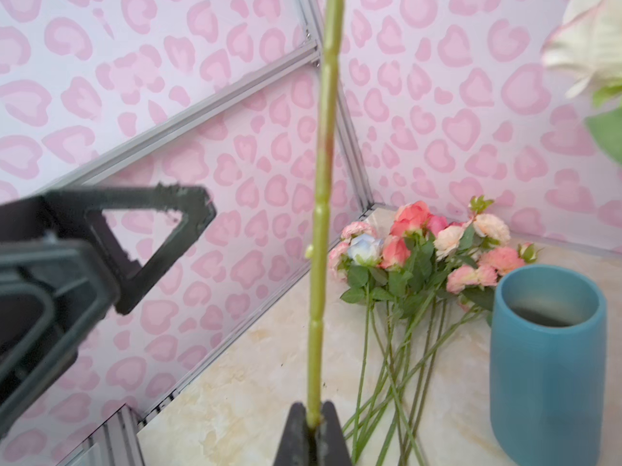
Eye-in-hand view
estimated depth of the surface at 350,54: 71 cm
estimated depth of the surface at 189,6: 58 cm
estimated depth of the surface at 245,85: 63 cm
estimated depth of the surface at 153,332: 66 cm
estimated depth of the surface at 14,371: 8 cm
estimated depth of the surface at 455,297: 55 cm
